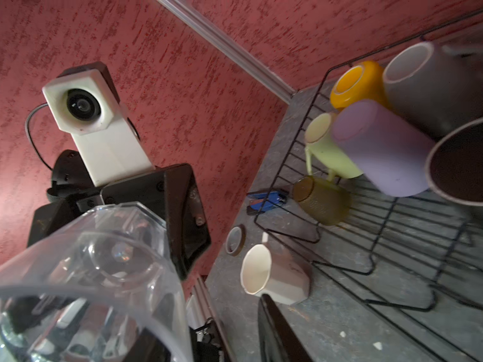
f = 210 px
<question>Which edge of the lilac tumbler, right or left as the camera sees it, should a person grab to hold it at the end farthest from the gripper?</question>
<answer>right</answer>
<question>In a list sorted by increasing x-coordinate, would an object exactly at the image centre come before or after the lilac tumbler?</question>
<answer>before</answer>
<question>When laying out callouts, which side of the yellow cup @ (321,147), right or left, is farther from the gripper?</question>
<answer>right</answer>
